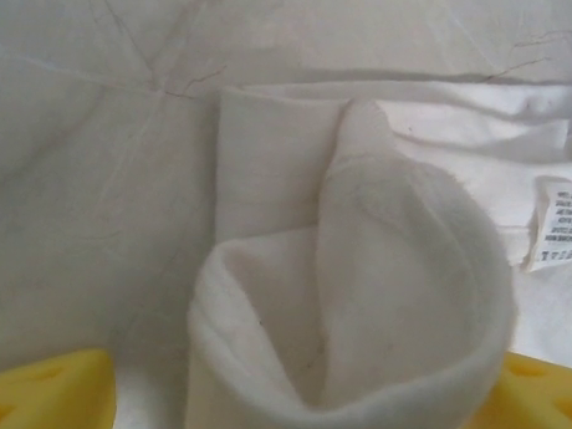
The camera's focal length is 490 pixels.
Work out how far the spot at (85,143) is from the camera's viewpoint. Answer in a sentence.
I'd say 8.7 cm.
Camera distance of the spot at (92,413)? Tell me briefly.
Looks like 8.6 cm.
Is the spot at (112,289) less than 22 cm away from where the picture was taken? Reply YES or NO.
YES
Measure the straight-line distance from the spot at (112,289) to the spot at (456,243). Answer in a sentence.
I'd say 6.3 cm.
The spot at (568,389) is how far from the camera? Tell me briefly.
Depth: 7.4 cm.
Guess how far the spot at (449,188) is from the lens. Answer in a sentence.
I'd estimate 9.2 cm.
